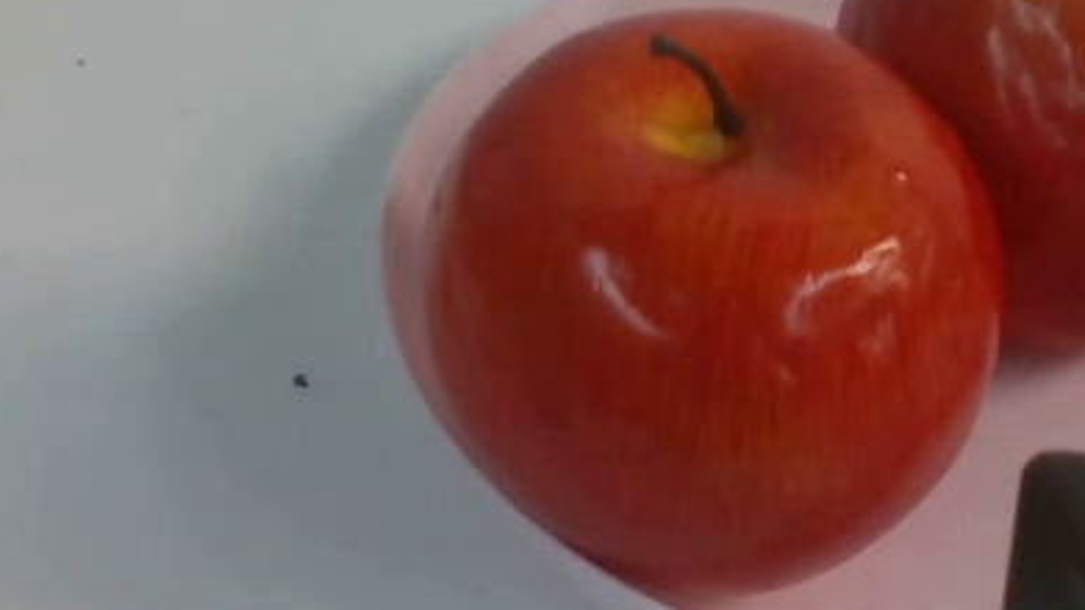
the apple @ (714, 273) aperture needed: 7.6 centimetres.
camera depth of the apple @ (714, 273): 20.2 centimetres.
